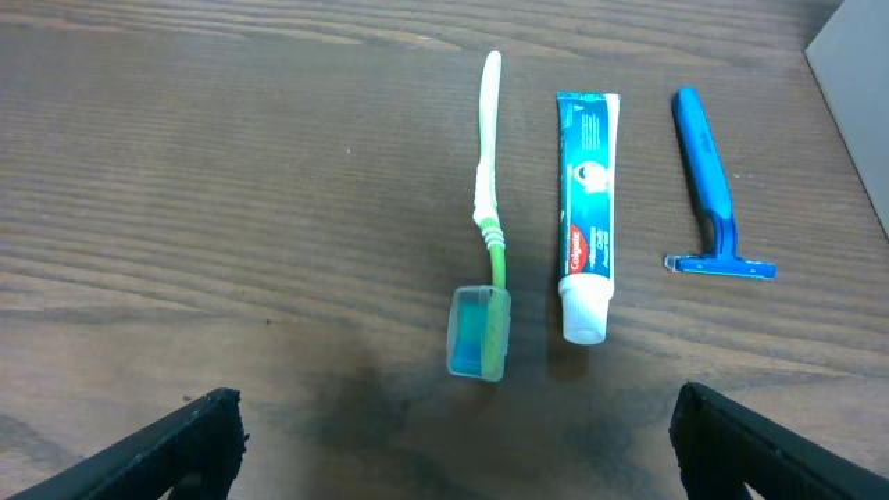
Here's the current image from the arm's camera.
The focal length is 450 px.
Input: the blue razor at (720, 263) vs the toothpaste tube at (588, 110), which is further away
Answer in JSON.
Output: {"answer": "toothpaste tube"}
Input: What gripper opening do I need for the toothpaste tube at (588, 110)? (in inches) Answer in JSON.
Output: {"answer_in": 0.8}
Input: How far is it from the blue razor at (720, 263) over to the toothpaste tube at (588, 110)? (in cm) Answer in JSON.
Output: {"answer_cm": 9.8}
